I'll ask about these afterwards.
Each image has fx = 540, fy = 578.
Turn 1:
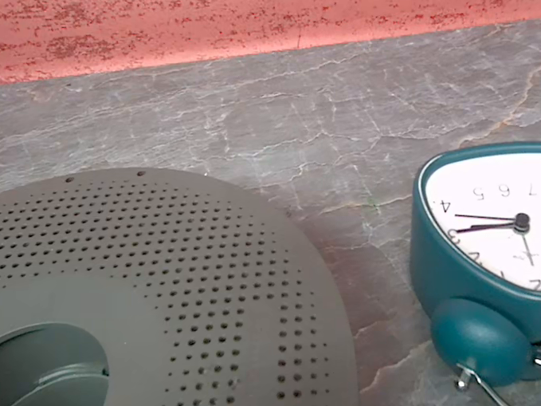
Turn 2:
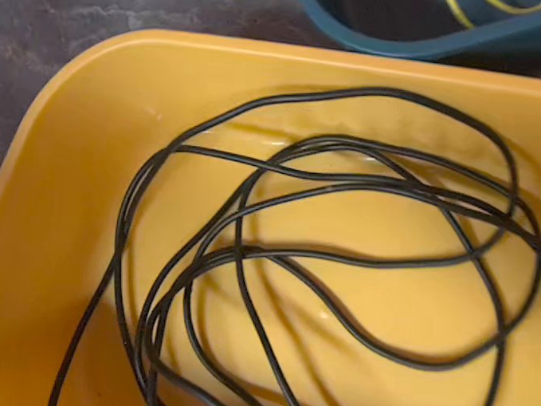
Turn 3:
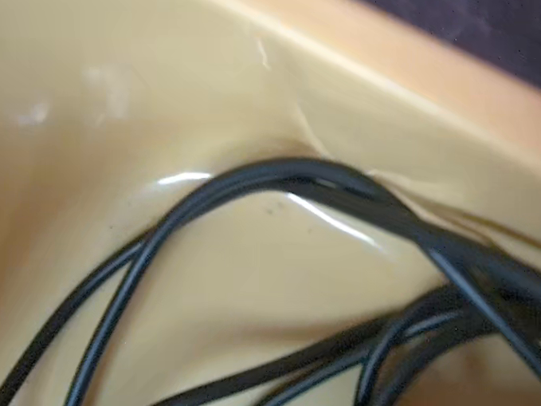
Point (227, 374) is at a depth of 11 cm.
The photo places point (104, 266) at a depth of 11 cm.
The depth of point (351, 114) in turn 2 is 23 cm.
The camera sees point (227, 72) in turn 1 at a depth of 43 cm.
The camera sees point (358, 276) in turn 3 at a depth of 10 cm.
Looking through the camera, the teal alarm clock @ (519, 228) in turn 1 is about 20 cm away.
